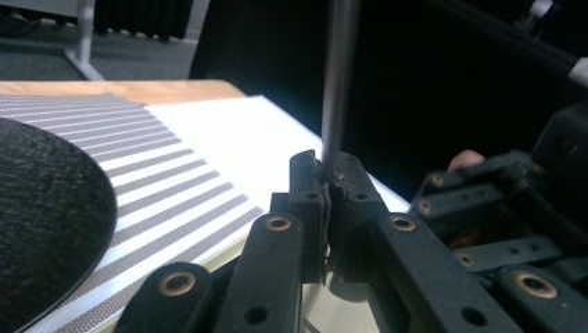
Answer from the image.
[INFO] nearer the camera, pixel (451, 192) or pixel (298, 160): pixel (298, 160)
[INFO] real distance pixel (67, 226) to pixel (298, 160): 194mm
[INFO] Euclidean distance pixel (71, 36) to pixel (451, 192): 2229mm
[INFO] camera range to pixel (71, 36): 1730mm
[INFO] more remote of pixel (544, 264) and pixel (67, 226): pixel (67, 226)
[INFO] viewer distance to pixel (119, 142): 322mm
[INFO] estimated depth of pixel (104, 68): 1616mm
[INFO] distance from pixel (544, 264) to pixel (104, 68): 1955mm
